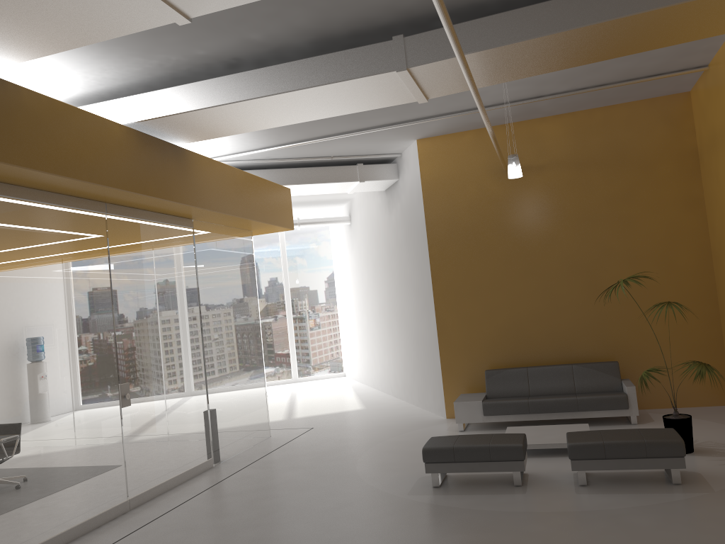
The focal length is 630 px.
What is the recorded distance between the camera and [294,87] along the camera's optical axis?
6076mm

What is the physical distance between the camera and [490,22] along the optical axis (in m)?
5.54

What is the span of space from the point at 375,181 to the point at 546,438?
18.6ft

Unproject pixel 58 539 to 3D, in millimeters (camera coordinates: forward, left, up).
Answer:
(5666, 2744, -2412)

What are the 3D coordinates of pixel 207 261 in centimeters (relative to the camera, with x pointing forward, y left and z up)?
(868, 214, 14)

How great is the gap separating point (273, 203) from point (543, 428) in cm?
513

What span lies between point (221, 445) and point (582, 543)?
17.2ft

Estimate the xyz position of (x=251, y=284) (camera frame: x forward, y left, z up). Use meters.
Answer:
(9.87, 1.74, -0.19)

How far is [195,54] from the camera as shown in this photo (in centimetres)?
616

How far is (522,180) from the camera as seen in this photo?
9.70 meters

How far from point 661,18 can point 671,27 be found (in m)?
0.32

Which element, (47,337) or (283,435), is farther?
(283,435)

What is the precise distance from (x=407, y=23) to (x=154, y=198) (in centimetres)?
324

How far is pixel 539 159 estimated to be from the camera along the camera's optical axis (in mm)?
9625

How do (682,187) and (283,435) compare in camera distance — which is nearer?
(682,187)

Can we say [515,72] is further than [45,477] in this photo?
Yes

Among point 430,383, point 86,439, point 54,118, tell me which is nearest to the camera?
point 54,118

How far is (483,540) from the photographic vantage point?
483 centimetres

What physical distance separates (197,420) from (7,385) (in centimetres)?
297

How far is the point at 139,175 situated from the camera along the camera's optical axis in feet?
21.6

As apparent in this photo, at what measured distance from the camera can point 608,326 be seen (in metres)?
9.28

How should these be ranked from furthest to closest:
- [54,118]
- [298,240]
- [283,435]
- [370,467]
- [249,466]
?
1. [298,240]
2. [283,435]
3. [249,466]
4. [370,467]
5. [54,118]

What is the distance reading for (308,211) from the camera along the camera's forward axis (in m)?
16.3
